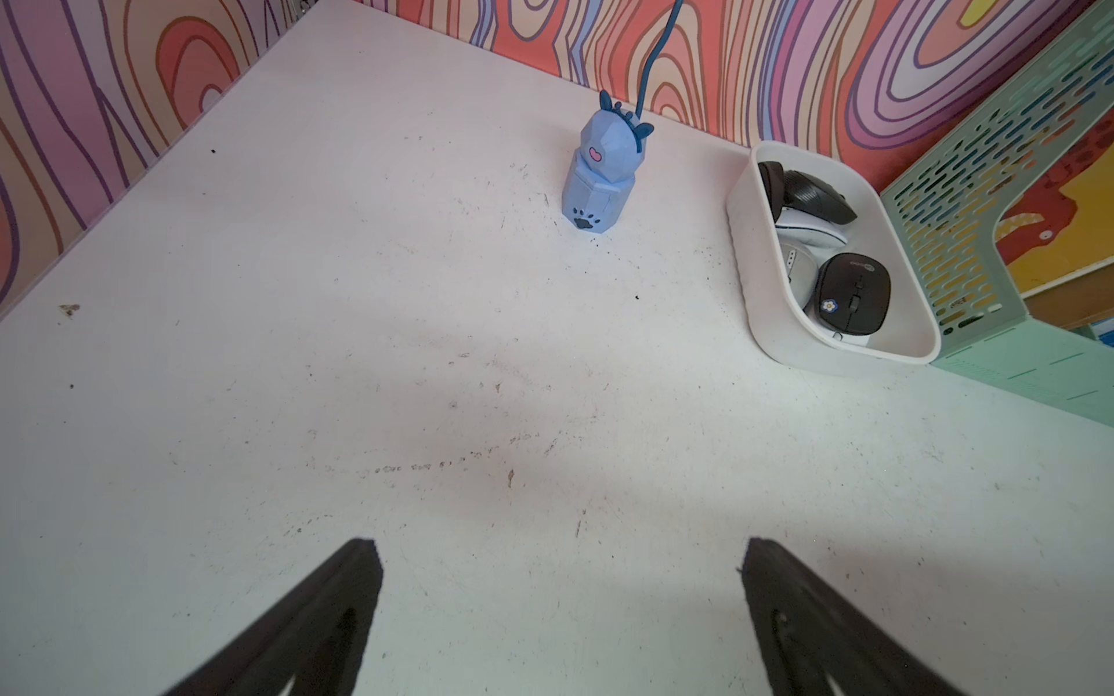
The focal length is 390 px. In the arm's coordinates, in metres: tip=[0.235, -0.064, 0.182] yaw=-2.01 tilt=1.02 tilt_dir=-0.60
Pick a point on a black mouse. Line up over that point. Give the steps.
Black mouse: pixel (853, 279)
Going straight down, the gripper lands at: (487, 578)
Gap right in the image ≈ 0.321 m
Gap up in the image ≈ 0.235 m
Image right, in the arm's axes = (cos(yaw), sin(yaw)) = (cos(-2.01), sin(-2.01)) = (-0.425, -0.905)
Image up, in the arm's axes = (-sin(yaw), cos(yaw)) = (0.905, -0.425)
Move = gap right × image right + gap up × image up = 0.321 × (-0.425, -0.905) + 0.235 × (0.905, -0.425) = (0.076, -0.390) m
Target = tip + move = (0.235, -0.064) + (0.076, -0.390) = (0.311, -0.454) m
Distance to move = √(0.076² + (-0.390)²) = 0.397 m
Lined up to begin with (within 0.02 m)? 0.397 ≥ 0.02, so no
